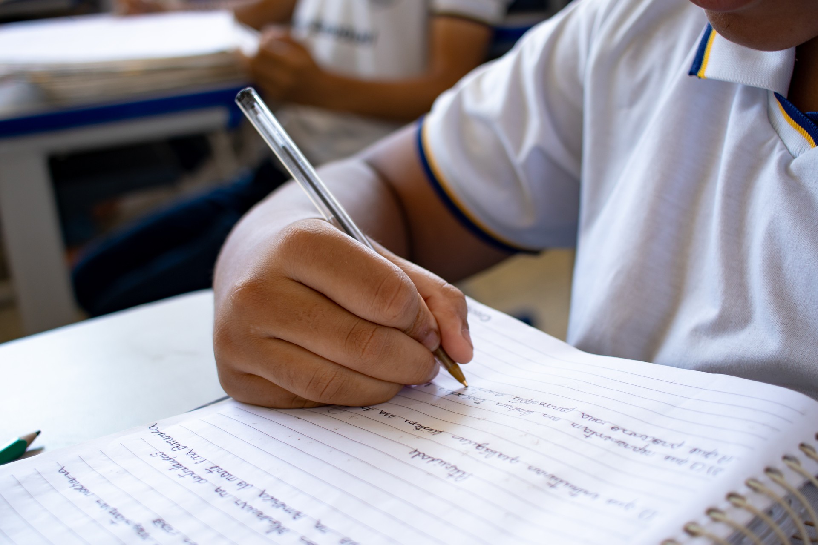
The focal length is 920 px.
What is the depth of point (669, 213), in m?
0.33
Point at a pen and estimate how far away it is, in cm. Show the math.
Position in the image: (314, 185)
Edges: (240, 92), (466, 384)
Span in pixels = sqrt((466 - 240)**2 + (384 - 92)**2) = 369 px
Physical span ~ 12.5 cm
Depth = focal length * physical span / span in pixels = 920 * 12.5 / 369 = 31.2 cm
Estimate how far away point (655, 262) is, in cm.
33.3
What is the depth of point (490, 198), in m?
0.42
